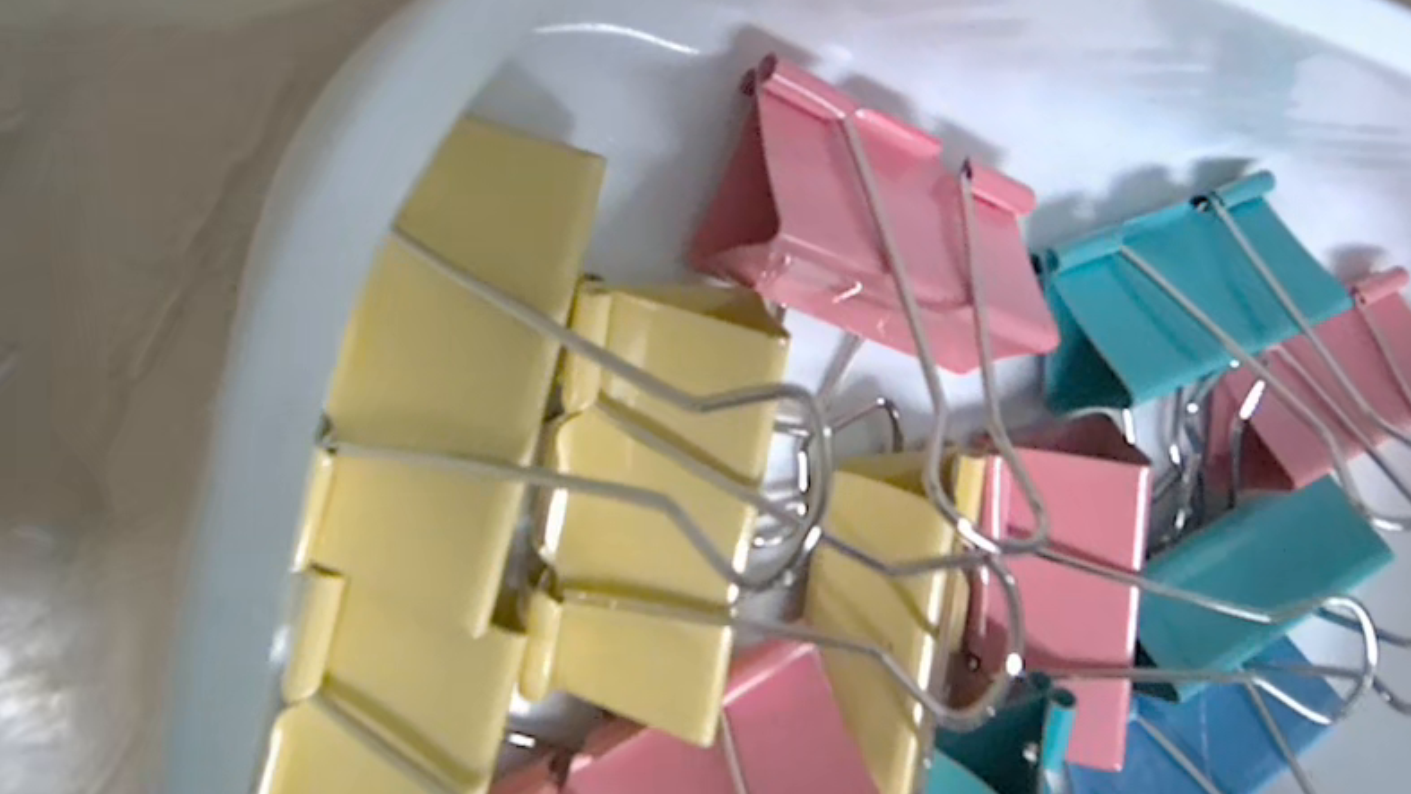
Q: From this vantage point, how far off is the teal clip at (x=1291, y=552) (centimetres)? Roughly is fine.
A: 19 cm
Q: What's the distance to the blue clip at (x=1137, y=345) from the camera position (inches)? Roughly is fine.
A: 7 in
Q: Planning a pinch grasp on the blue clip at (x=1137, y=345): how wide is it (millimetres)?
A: 24 mm
